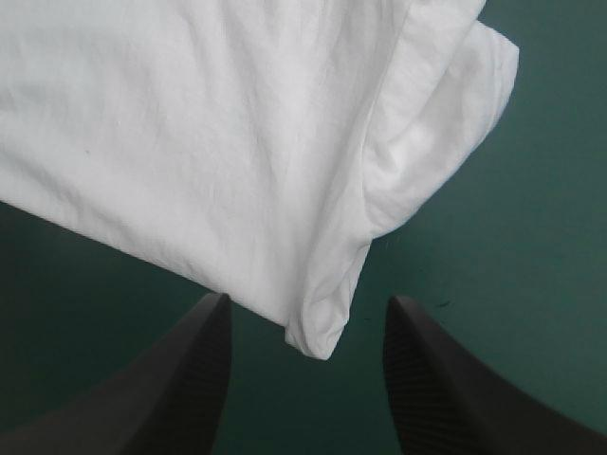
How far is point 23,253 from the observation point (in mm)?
302

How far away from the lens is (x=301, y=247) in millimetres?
275

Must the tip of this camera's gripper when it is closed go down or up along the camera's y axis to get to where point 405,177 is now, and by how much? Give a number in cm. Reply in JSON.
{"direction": "up", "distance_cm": 4.7}

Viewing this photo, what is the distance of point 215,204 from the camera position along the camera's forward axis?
281mm

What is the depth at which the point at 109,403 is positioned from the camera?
0.234ft

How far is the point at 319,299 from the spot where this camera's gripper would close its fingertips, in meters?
0.127

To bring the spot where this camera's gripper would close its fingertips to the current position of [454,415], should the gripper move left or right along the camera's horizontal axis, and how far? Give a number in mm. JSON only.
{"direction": "right", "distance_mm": 22}

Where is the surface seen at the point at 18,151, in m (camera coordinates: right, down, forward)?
(-0.179, -0.034, 0.299)

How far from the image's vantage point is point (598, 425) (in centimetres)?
25.7

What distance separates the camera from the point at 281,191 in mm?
277

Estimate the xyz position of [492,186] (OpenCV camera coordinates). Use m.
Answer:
(0.107, -0.011, 0.265)

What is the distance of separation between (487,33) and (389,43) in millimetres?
51

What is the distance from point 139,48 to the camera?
29.0 cm

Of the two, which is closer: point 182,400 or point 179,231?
point 182,400

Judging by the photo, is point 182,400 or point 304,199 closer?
point 182,400

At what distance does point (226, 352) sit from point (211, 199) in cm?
17.4

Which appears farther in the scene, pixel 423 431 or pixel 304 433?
pixel 304 433

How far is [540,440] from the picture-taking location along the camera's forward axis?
0.206ft

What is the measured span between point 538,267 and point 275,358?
0.159m

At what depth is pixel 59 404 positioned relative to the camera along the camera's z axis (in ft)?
0.981

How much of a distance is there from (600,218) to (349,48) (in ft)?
0.549

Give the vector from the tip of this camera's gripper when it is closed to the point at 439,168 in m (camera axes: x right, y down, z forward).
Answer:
(0.072, -0.052, 0.130)

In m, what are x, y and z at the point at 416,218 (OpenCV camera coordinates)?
(0.066, 0.007, 0.272)

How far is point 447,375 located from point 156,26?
0.902 feet

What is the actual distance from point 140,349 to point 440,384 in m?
0.252
